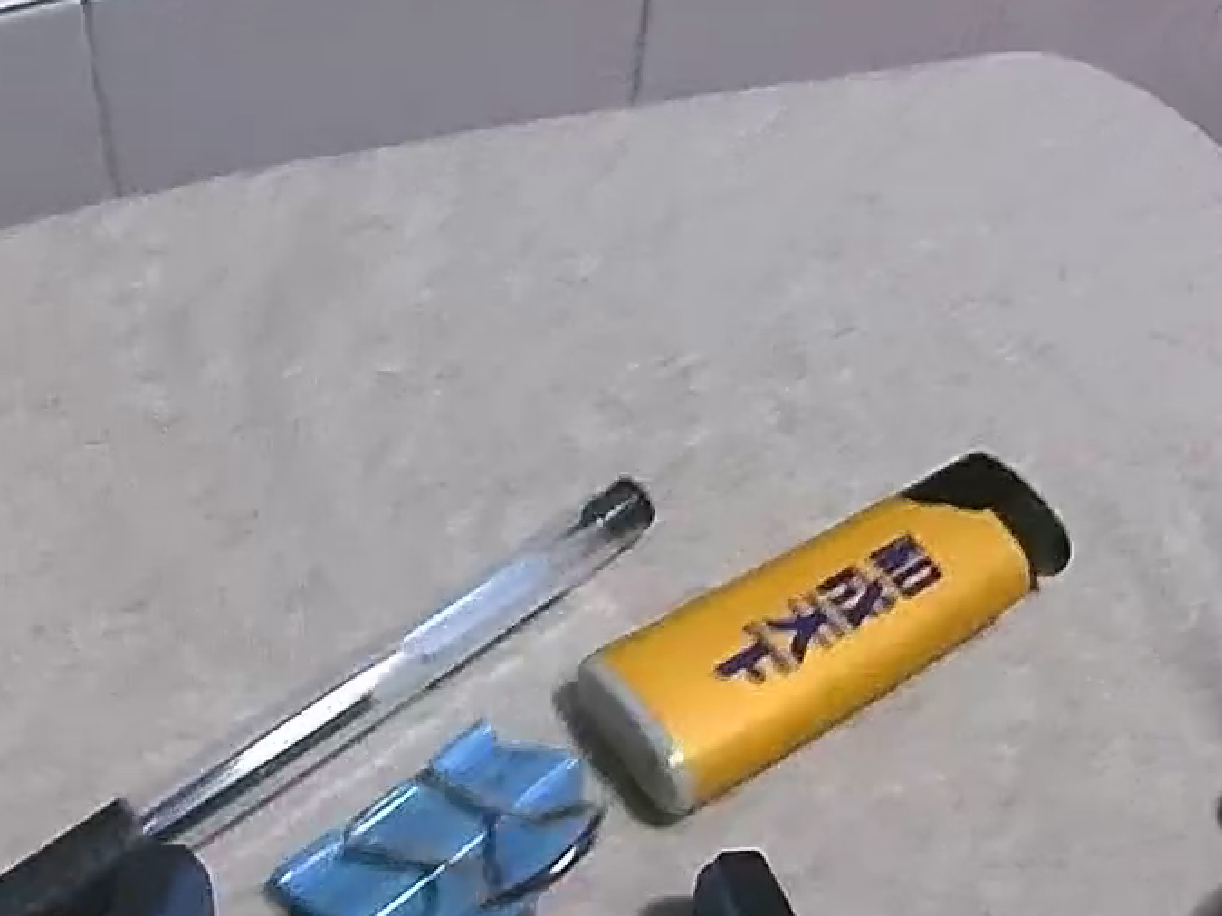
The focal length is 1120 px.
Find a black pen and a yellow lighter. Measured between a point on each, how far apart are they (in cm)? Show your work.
Black pen: pixel (283, 750), depth ≈ 14.0 cm
Yellow lighter: pixel (826, 659), depth ≈ 13.7 cm
Difference in the image plane ≈ 7.0 cm
Depth difference = 14.0 - 13.7 = 0.3 cm
Total distance = √(difference in the image plane² + depth difference²) = √(7.0² + 0.3²) = 7.0 cm
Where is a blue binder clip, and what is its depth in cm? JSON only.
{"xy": [428, 877], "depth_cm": 11.8}
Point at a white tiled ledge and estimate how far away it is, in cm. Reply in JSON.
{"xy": [373, 8], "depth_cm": 32.5}
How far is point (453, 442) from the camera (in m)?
0.173
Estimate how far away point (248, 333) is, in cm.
18.5
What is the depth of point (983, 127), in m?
0.248
